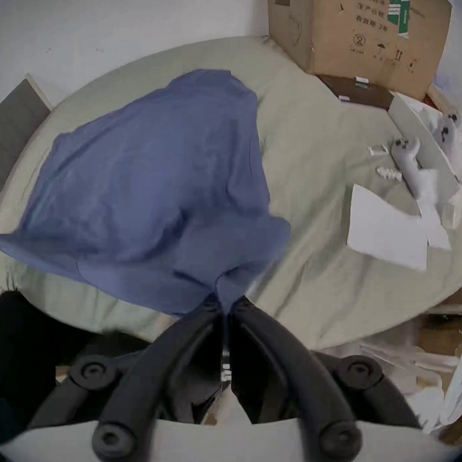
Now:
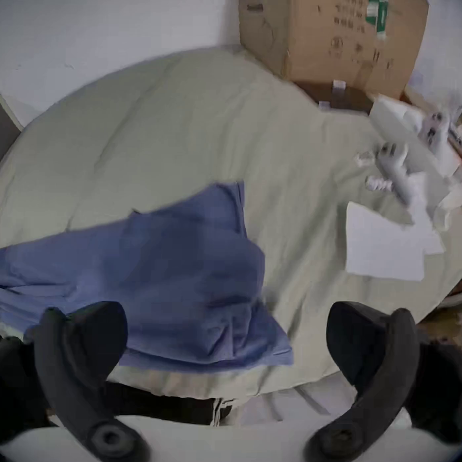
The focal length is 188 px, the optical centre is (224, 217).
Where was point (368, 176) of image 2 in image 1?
[379, 165]
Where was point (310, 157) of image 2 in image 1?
[325, 143]
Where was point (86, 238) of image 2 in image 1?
[116, 199]
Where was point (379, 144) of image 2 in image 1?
[393, 139]
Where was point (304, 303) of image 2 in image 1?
[306, 268]
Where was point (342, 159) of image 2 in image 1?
[355, 148]
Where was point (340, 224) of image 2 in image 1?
[346, 204]
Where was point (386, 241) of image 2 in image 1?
[389, 225]
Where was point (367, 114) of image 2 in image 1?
[386, 110]
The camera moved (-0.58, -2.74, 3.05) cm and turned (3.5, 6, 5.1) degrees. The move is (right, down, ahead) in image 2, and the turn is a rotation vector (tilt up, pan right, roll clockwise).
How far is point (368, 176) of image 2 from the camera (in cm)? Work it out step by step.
In image 1: (379, 165)
Lens distortion: too large to triangulate
Depth by eye: about 24.7 cm
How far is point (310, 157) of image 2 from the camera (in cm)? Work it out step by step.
In image 1: (325, 143)
Lens distortion: too large to triangulate
Depth by eye: about 26.7 cm
